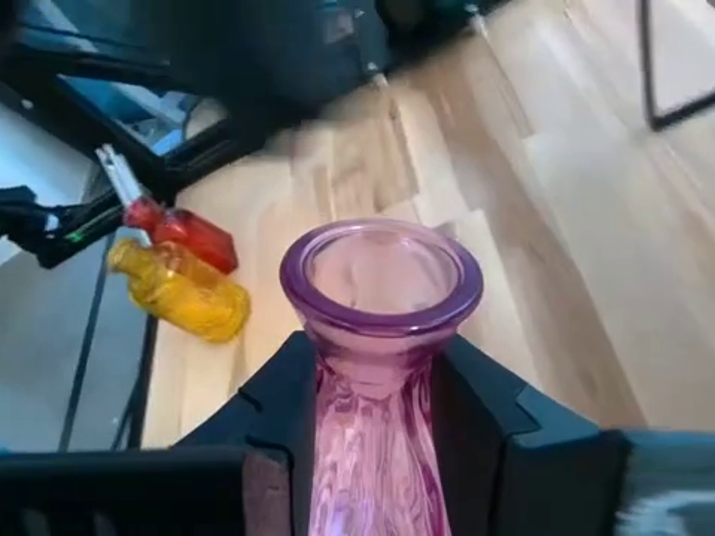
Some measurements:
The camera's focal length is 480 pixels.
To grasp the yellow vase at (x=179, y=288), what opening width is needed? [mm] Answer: 60 mm
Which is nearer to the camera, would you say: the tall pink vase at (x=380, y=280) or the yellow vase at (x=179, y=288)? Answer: The tall pink vase
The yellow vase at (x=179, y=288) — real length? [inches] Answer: 5.2 in
